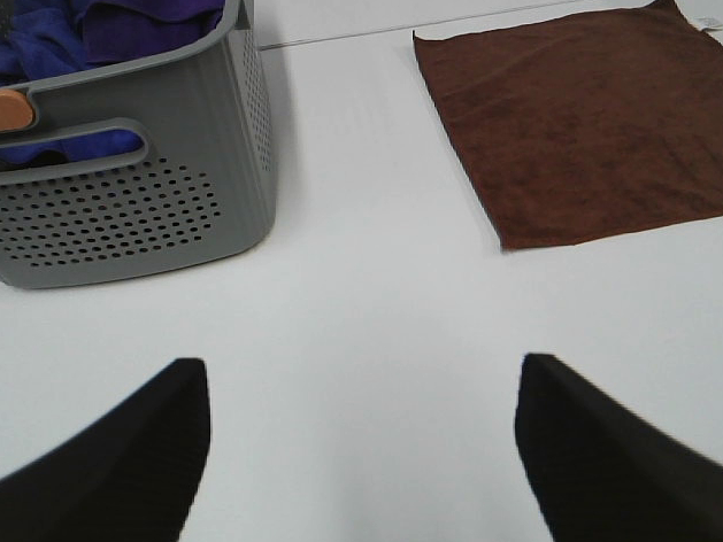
What's farther from the viewpoint: the spot at pixel 378,239 or the spot at pixel 433,54? spot at pixel 433,54
What's farther from the viewpoint: the spot at pixel 661,464 or the spot at pixel 233,318? spot at pixel 233,318
What's farther from the viewpoint: the spot at pixel 572,489 or the spot at pixel 558,239? spot at pixel 558,239
Where along the depth axis is the spot at pixel 46,145, counting from the camera, in centimetres? Number only. 35
